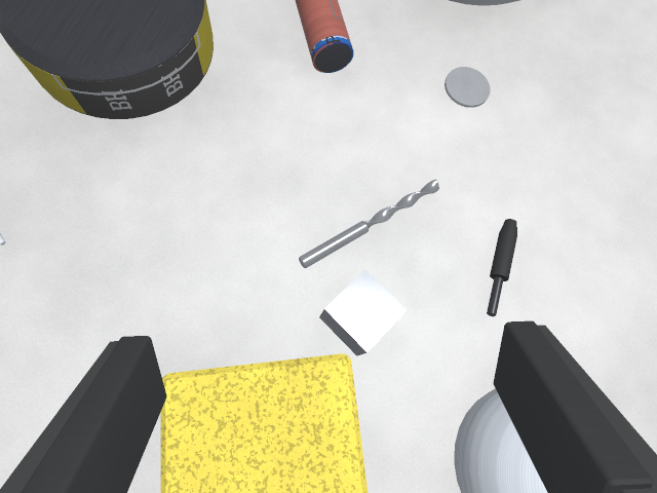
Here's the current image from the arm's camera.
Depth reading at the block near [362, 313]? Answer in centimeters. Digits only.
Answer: 16.1
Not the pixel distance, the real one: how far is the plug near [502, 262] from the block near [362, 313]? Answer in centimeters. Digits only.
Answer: 7.3
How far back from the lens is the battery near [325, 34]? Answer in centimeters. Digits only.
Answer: 20.1
